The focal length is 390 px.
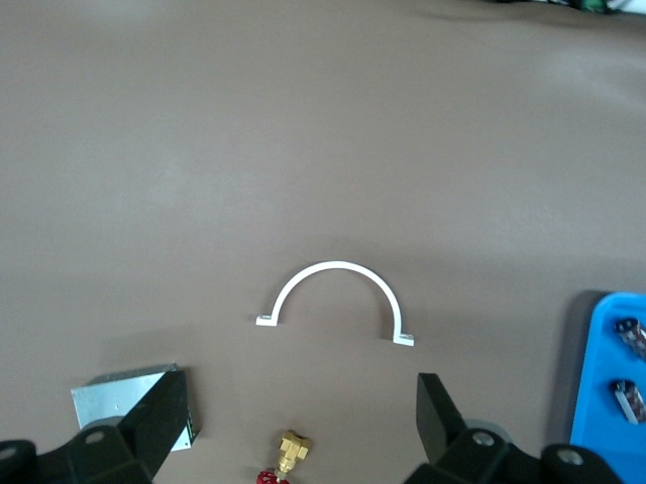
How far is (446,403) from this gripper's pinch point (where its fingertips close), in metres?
0.064

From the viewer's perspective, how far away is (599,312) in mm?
479

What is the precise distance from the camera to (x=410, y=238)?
505 mm

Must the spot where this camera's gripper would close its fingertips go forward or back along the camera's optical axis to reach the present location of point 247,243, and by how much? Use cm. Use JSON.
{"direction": "forward", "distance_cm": 33.9}

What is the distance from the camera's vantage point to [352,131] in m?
0.497

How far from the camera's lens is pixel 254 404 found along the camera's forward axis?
515 millimetres

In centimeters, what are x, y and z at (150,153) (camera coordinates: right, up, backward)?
(-22.3, 11.8, -49.6)

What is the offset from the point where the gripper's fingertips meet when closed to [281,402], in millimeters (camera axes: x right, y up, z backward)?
(-49, -145, -351)

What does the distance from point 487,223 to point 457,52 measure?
0.220 m

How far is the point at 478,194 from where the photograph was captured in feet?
1.650

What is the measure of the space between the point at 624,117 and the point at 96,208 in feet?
2.261

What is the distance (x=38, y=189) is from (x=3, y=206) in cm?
5.0

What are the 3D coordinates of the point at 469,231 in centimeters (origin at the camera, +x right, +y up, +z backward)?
(18.6, 1.9, -50.5)

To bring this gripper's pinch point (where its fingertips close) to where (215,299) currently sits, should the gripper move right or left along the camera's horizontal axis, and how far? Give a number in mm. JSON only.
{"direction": "left", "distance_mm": 133}

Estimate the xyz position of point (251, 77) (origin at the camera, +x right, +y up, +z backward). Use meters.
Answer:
(-0.094, 0.214, -0.492)

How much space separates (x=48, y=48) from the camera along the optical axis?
1.598 ft

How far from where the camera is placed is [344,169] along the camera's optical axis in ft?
1.639

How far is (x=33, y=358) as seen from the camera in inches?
19.97

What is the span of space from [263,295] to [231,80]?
278mm

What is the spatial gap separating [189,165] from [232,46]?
16.0cm

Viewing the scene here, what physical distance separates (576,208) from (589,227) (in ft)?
0.101

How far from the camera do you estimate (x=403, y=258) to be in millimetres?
506
